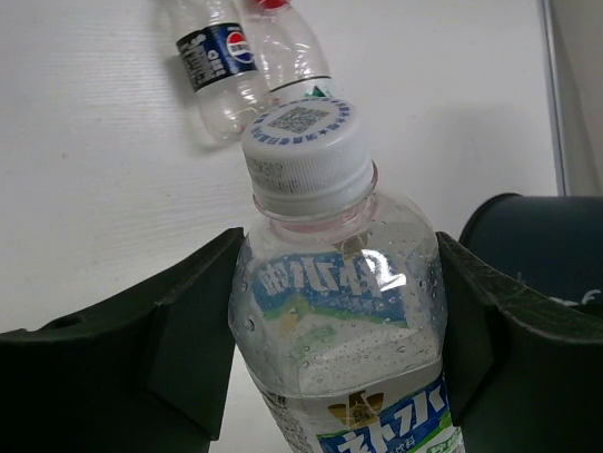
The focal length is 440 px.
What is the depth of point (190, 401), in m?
0.097
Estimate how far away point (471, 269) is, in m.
0.103
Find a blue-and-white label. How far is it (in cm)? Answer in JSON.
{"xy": [215, 52], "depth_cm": 33.6}
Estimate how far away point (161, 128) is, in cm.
36.5
